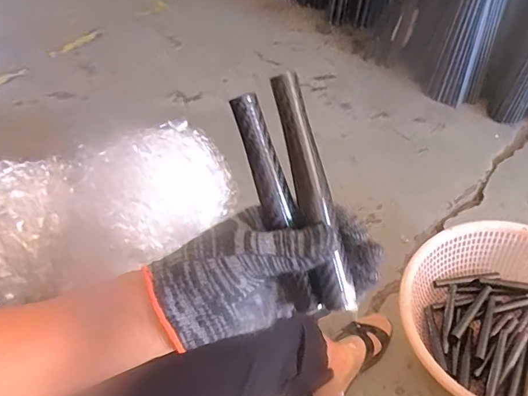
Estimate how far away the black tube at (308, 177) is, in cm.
28.7
